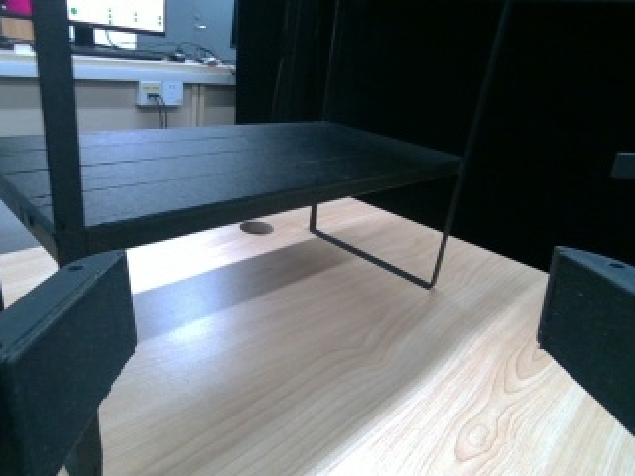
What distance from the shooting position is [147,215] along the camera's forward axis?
24.3 centimetres

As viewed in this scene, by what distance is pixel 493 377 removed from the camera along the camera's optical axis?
451mm

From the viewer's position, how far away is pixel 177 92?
176.0cm

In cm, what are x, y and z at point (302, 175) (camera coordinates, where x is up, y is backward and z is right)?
(5.3, -36.8, -1.3)

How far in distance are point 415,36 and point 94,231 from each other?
1.240m

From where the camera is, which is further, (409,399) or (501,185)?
(501,185)

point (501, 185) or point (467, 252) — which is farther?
point (501, 185)

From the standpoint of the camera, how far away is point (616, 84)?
0.919m

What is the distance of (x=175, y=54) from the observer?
191.7 cm

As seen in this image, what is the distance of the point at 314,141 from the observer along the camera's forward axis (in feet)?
1.696

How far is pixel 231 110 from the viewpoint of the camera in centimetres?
202.6

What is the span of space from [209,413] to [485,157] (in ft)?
3.199

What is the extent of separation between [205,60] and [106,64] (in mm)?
570

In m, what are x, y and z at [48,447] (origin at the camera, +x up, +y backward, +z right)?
(-0.032, -0.064, -0.042)

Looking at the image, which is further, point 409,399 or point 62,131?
point 409,399

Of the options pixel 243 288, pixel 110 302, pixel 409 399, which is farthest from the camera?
pixel 243 288

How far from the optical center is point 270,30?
163.6 centimetres

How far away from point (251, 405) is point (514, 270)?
1.743 ft

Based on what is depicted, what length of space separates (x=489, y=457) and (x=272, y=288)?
30.7 centimetres

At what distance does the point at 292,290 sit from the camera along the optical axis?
565mm

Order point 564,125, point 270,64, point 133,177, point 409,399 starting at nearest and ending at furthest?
point 133,177
point 409,399
point 564,125
point 270,64

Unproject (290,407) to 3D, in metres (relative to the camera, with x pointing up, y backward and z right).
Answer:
(-0.146, -0.371, -0.024)

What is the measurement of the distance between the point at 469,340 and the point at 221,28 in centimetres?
223.6
